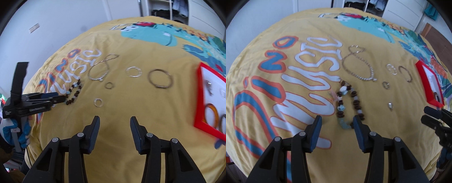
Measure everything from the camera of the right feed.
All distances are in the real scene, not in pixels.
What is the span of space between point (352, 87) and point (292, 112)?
117 mm

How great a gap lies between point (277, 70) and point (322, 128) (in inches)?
6.18

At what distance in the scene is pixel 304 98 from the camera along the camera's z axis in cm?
13.4

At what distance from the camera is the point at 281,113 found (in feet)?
0.375

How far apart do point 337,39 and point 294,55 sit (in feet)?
0.475

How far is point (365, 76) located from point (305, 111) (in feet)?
0.472

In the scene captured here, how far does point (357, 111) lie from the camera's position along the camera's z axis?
0.472 ft

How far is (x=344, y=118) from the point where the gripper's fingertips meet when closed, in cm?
1.2

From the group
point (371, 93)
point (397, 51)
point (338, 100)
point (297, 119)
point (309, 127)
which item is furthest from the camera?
point (397, 51)

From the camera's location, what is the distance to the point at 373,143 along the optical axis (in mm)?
66

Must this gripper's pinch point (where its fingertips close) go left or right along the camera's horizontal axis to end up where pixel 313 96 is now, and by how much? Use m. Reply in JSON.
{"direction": "left", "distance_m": 0.041}

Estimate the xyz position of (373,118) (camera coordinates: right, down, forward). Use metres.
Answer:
(0.064, 0.042, 0.143)

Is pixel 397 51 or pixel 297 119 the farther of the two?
pixel 397 51

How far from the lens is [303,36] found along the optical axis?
0.225m

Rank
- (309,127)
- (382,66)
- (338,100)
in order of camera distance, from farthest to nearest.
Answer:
1. (382,66)
2. (338,100)
3. (309,127)

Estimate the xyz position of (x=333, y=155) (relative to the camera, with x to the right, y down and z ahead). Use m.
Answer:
(-0.006, 0.091, 0.106)

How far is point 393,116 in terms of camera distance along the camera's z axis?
151mm

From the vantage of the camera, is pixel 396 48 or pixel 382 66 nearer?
pixel 382 66

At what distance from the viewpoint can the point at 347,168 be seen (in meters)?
0.098

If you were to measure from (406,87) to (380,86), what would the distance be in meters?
0.105

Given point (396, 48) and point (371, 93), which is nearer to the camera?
point (371, 93)

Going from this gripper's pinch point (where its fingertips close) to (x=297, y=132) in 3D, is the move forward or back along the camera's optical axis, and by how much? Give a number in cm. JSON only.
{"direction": "back", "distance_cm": 2.4}

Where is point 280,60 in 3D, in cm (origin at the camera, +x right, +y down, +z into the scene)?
(-14.4, -8.6, 16.8)

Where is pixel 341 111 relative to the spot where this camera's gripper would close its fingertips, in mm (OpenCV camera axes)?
(6, -9, 8)

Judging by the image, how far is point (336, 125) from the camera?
12.8 cm

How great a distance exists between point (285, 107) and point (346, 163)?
132mm

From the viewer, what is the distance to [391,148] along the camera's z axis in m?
0.062
